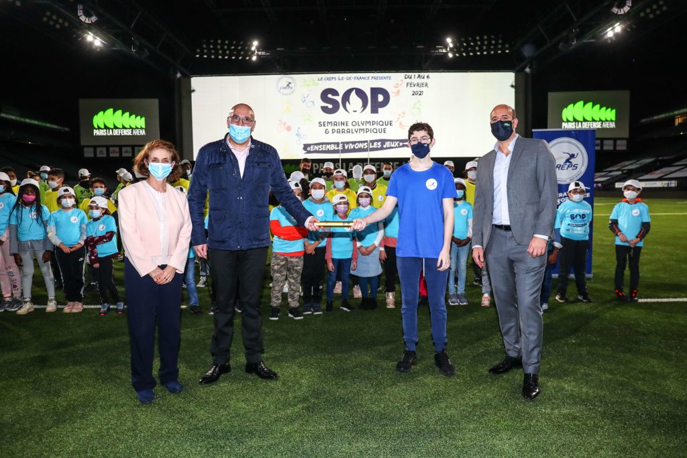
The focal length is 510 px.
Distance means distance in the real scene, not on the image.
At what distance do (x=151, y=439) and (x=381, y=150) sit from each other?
15.0 meters

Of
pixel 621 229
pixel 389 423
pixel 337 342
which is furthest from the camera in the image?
pixel 621 229

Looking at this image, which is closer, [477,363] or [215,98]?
[477,363]

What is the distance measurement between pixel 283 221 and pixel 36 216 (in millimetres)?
3446

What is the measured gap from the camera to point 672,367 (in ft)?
14.9

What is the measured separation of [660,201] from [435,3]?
1931 cm

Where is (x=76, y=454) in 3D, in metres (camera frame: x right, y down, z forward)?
(-1.62, 1.38, 3.10)

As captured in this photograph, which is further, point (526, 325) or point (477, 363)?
point (477, 363)

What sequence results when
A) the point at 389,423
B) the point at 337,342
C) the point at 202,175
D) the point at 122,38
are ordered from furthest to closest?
1. the point at 122,38
2. the point at 337,342
3. the point at 202,175
4. the point at 389,423

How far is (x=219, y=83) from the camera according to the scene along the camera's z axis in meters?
17.2

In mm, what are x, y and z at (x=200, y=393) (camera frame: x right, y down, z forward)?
(-1139, 1319, 4070)

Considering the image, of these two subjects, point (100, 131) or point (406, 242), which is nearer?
point (406, 242)

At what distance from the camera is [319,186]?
6957 millimetres

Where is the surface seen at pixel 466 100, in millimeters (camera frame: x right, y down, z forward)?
(4197, -4391, 17359)

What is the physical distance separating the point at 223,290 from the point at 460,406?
2087mm

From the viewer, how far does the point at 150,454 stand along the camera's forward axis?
3084mm

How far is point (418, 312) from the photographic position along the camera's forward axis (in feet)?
22.6

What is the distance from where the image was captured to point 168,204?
3951mm

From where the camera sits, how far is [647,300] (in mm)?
7410

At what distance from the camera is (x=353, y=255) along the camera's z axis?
7453 millimetres

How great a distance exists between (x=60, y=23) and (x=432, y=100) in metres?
11.2

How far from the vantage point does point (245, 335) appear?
14.4 feet

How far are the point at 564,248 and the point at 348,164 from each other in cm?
1170
